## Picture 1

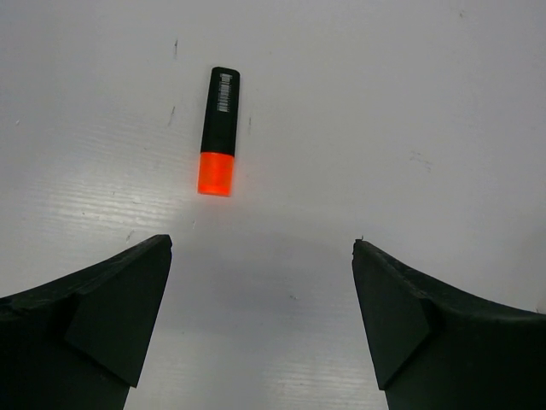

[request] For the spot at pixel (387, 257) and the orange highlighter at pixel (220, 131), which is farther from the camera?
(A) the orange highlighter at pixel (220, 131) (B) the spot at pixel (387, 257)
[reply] (A) the orange highlighter at pixel (220, 131)
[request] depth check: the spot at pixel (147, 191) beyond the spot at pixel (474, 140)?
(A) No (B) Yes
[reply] (A) No
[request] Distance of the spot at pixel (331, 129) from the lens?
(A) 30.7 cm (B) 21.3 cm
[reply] (A) 30.7 cm
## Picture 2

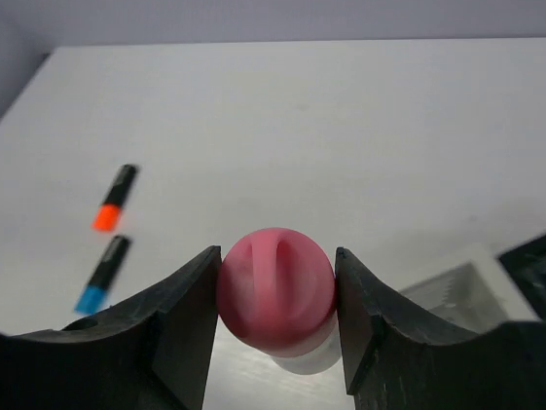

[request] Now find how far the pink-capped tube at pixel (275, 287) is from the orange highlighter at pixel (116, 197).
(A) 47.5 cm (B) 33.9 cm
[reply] (A) 47.5 cm
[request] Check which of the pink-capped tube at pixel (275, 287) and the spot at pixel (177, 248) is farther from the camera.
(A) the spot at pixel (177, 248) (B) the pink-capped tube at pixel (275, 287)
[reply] (A) the spot at pixel (177, 248)
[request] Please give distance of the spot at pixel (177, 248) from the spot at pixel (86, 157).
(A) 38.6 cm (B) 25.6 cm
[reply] (B) 25.6 cm
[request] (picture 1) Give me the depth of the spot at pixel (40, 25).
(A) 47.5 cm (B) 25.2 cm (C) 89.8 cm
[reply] (B) 25.2 cm
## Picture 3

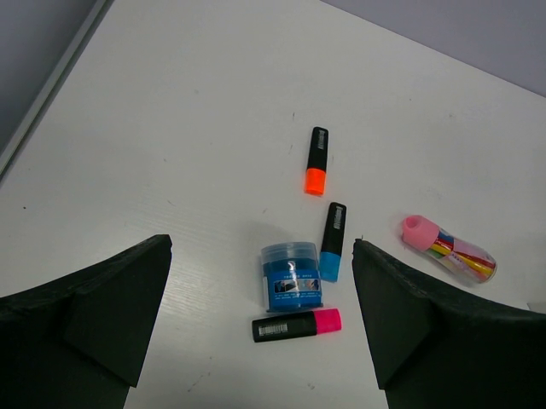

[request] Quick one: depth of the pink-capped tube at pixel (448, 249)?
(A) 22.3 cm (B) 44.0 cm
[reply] (B) 44.0 cm
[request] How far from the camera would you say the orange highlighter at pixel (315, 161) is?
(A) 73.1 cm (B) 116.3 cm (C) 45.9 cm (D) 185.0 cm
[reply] (C) 45.9 cm
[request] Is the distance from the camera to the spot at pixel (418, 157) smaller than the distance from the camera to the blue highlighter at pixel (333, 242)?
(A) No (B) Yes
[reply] (A) No
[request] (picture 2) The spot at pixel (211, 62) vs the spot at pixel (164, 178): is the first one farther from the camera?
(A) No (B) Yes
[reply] (B) Yes
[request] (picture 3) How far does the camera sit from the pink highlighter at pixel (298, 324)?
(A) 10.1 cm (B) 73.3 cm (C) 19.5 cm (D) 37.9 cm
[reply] (D) 37.9 cm
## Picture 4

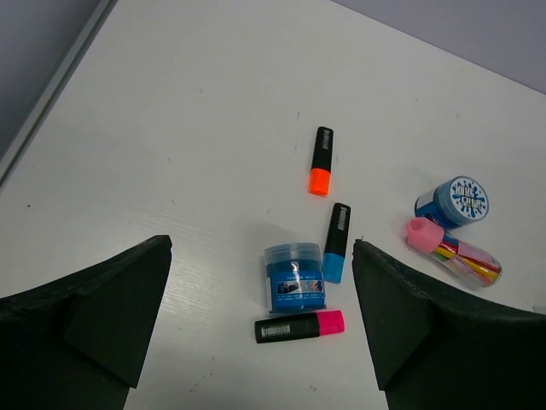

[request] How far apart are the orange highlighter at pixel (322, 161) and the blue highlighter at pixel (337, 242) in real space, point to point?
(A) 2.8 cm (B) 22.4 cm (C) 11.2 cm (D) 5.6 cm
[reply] (C) 11.2 cm
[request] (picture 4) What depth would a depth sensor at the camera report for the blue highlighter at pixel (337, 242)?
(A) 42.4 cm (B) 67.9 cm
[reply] (A) 42.4 cm
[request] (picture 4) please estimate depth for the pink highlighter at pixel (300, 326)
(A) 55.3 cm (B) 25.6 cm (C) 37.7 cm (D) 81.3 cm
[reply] (C) 37.7 cm
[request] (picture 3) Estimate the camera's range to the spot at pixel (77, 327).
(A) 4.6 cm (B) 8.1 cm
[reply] (B) 8.1 cm
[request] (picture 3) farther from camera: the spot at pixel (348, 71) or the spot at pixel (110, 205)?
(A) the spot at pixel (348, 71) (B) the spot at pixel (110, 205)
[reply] (A) the spot at pixel (348, 71)
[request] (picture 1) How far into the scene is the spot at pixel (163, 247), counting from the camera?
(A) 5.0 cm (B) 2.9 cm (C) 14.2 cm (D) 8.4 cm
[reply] (C) 14.2 cm
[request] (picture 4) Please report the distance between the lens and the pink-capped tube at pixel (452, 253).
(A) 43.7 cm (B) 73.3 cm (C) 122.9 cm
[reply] (A) 43.7 cm
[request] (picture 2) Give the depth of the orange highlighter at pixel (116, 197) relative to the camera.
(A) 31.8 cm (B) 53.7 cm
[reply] (B) 53.7 cm
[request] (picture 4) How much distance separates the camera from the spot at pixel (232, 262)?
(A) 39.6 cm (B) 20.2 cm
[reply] (A) 39.6 cm
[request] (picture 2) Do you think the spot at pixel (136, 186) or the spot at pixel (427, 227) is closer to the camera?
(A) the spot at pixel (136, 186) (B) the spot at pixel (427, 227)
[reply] (B) the spot at pixel (427, 227)
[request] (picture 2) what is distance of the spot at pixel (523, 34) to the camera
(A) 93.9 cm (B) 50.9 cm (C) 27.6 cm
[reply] (B) 50.9 cm
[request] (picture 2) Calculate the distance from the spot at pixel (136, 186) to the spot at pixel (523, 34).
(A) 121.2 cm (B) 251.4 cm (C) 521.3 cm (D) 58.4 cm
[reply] (D) 58.4 cm
